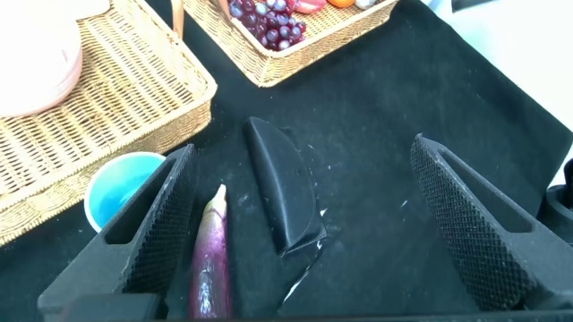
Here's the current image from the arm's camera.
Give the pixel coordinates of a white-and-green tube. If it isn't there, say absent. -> absent
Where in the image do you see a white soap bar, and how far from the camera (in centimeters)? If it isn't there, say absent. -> absent
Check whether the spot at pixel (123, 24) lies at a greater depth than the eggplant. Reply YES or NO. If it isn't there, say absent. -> YES.
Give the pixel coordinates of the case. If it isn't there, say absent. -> (282, 189)
